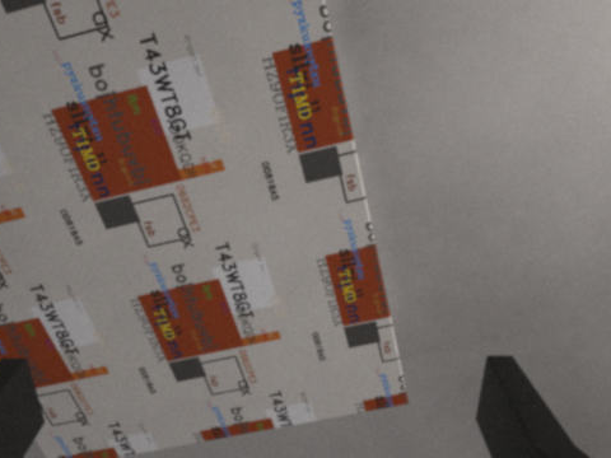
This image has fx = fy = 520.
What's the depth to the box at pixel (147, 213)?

20.8 cm

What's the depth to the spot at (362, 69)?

23.3 cm

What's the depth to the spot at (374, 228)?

26.8 cm

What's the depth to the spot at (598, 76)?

23.5 cm

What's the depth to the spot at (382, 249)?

27.4 cm

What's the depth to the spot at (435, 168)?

25.4 cm

